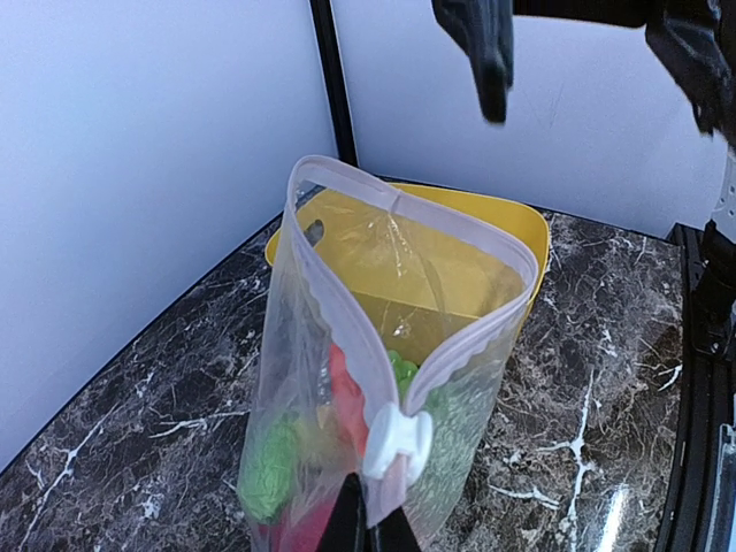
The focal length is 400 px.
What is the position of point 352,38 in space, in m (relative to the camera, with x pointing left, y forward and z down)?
(0.012, 0.717, -0.496)

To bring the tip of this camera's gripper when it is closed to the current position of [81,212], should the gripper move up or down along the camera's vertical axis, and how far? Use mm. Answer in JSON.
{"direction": "up", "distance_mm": 145}

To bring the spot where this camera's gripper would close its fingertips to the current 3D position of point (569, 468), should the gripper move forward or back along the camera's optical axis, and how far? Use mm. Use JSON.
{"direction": "forward", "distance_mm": 220}

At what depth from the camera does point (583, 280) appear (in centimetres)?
49.8

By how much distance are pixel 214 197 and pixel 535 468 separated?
2.036 ft

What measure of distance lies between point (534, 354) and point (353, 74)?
2.201ft

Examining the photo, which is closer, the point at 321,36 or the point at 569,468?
the point at 569,468

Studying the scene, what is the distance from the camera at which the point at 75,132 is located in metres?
0.41

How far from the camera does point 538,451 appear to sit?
335mm

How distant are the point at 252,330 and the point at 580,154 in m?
0.62

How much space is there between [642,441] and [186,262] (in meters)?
0.70

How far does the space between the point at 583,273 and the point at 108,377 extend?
71.1cm

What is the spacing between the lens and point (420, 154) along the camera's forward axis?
2.660 ft

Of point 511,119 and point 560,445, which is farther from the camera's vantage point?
point 511,119

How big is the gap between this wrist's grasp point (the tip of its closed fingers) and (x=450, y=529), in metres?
0.28

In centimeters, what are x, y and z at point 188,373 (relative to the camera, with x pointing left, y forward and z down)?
(22.6, 48.1, 12.7)

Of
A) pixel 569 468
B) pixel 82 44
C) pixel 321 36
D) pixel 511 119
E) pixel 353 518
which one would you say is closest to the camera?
pixel 353 518

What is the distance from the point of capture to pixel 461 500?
0.31 metres

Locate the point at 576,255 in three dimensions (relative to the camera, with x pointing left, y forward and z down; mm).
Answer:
(-332, 538, -33)

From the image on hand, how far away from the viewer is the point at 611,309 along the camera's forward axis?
0.45m

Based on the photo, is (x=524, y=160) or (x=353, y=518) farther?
(x=524, y=160)

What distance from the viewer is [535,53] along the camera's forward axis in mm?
545

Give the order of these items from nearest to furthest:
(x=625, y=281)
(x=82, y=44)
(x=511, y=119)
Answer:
(x=82, y=44)
(x=625, y=281)
(x=511, y=119)

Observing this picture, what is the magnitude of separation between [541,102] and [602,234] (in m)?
0.25

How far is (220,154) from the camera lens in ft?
2.07

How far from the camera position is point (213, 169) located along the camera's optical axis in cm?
62.7

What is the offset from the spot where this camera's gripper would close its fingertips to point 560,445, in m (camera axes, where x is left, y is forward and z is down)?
(-0.199, 0.241, 0.113)
